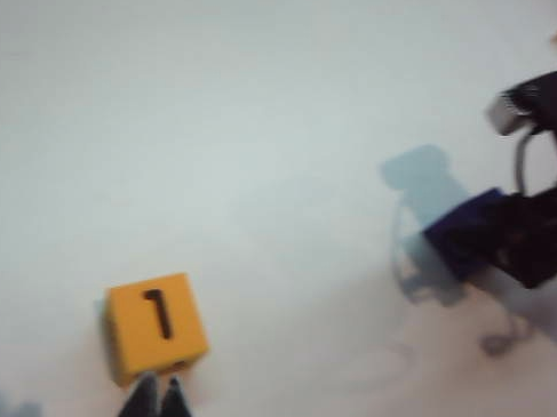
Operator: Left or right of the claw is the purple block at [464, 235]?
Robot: right
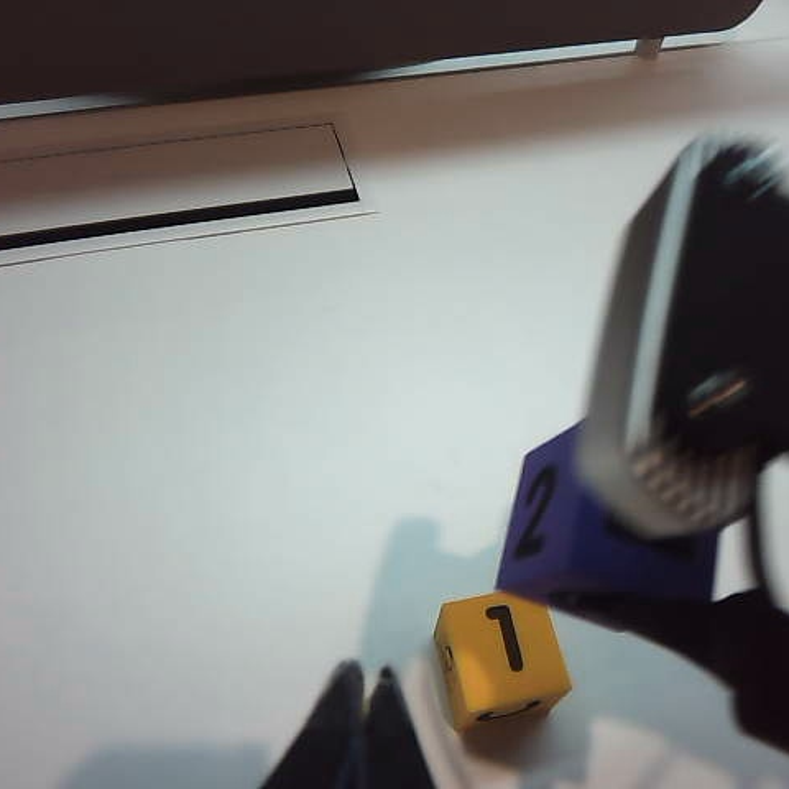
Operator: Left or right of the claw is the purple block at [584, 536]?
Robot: right
